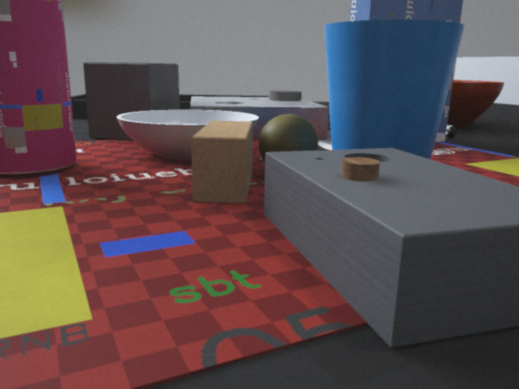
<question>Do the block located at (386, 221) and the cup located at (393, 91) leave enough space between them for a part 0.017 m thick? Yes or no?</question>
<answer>No</answer>
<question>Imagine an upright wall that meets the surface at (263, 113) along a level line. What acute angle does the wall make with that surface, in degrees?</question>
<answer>0 degrees</answer>
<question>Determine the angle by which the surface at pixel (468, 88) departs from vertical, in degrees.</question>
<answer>12 degrees</answer>
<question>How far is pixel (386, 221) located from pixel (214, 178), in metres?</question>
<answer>0.139 m</answer>
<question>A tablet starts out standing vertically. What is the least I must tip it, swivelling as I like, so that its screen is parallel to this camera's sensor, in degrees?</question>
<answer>16 degrees</answer>
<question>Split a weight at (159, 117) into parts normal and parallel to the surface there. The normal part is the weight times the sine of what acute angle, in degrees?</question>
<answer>26 degrees</answer>
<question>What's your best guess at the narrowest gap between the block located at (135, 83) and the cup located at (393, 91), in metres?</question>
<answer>0.206 m</answer>
